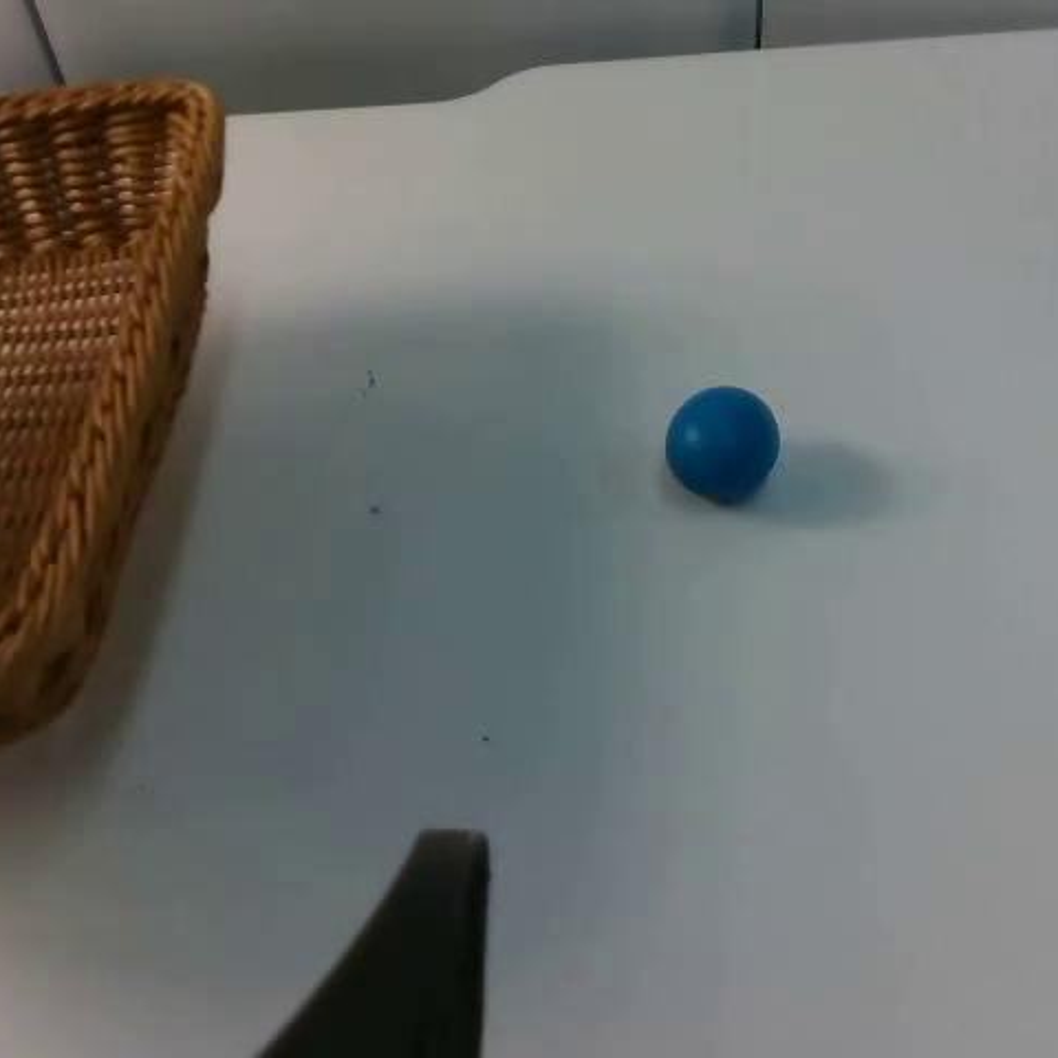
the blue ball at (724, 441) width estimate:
4.1 centimeters
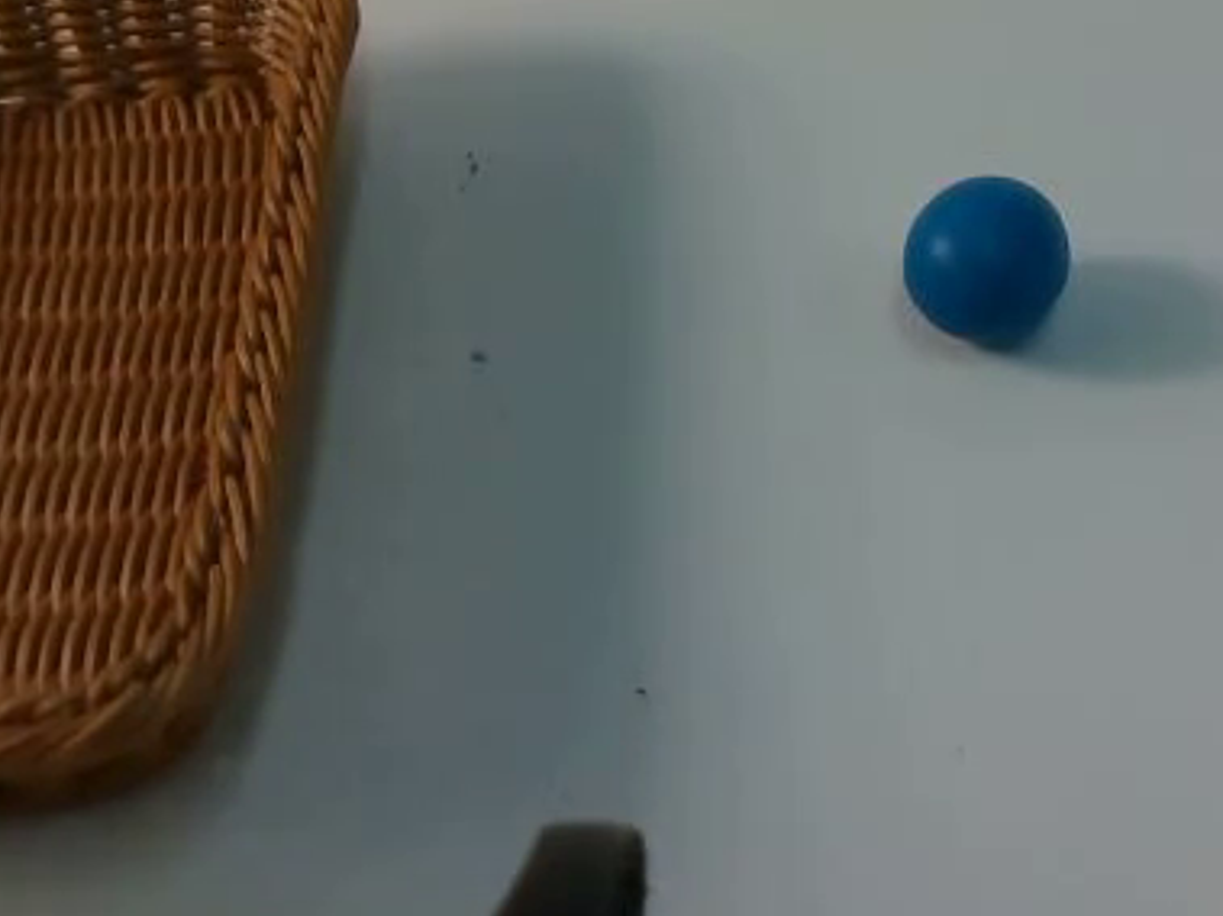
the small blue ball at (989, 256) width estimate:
4.2 centimeters
